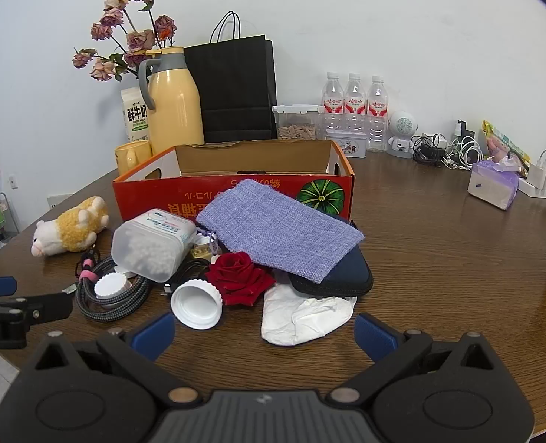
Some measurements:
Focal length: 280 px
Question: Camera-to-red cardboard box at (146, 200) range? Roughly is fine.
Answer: Around 14 inches.

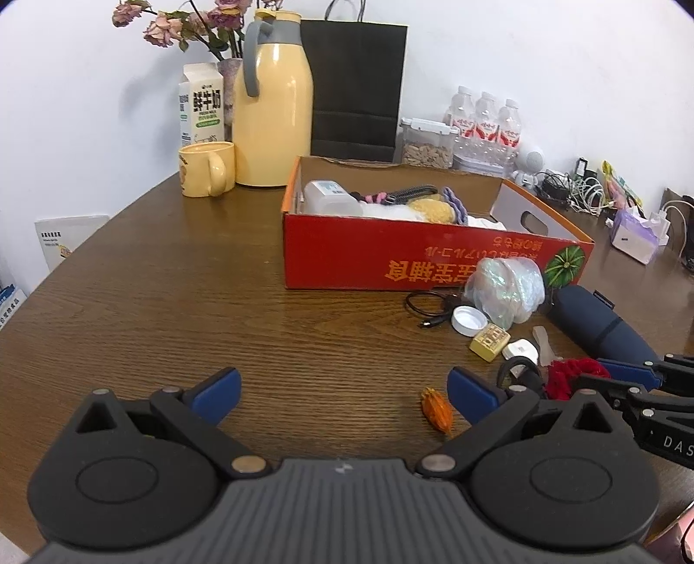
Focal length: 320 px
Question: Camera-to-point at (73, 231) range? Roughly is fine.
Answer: Around 31 inches.

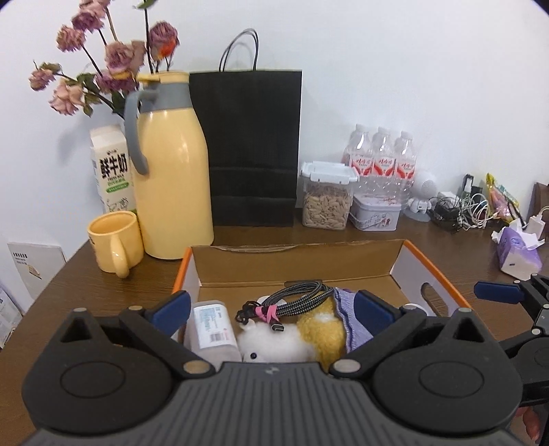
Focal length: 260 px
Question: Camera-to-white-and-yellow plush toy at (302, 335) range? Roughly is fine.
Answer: Around 9 inches.

